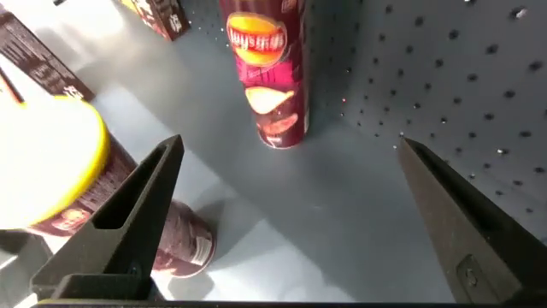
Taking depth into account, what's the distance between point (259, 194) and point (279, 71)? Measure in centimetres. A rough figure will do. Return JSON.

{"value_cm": 16}

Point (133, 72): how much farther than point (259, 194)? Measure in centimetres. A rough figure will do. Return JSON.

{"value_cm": 14}

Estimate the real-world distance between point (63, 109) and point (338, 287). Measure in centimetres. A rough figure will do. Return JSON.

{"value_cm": 27}

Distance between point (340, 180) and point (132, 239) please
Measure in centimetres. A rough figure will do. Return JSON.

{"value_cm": 28}

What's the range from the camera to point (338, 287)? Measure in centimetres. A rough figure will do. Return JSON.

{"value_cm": 28}

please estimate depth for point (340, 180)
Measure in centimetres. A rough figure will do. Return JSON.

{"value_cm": 33}

